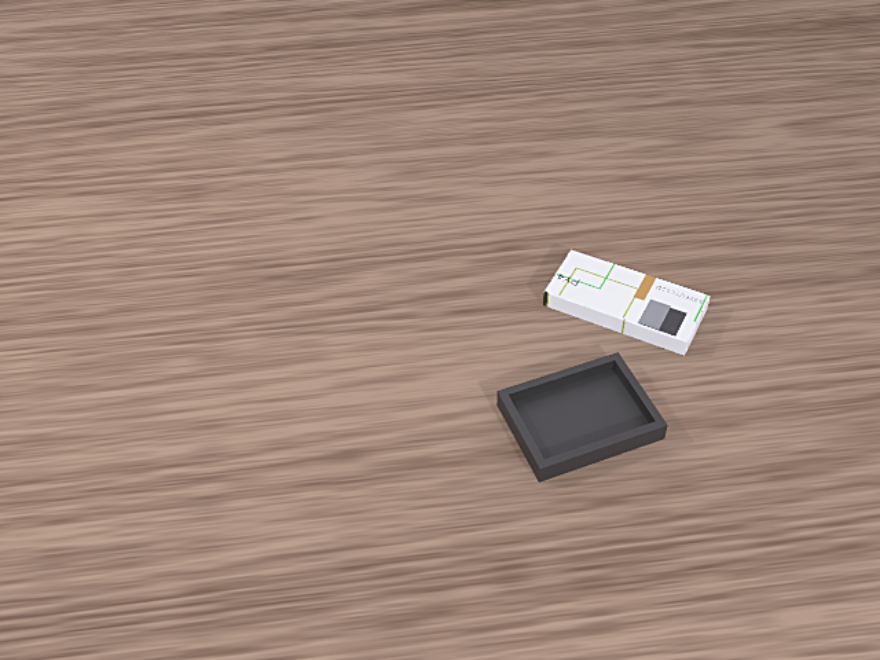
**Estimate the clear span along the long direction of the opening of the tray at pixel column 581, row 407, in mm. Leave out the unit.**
75

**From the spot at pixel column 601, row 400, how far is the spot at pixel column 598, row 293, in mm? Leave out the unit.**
87

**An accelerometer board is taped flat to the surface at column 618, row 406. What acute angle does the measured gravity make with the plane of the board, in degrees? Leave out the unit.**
90

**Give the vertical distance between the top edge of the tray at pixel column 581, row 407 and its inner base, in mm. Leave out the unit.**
9

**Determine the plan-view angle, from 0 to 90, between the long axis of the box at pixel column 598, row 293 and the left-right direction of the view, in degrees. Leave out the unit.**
28

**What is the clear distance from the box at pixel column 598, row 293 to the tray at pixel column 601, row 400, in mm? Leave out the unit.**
29

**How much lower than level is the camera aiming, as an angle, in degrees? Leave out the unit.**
48

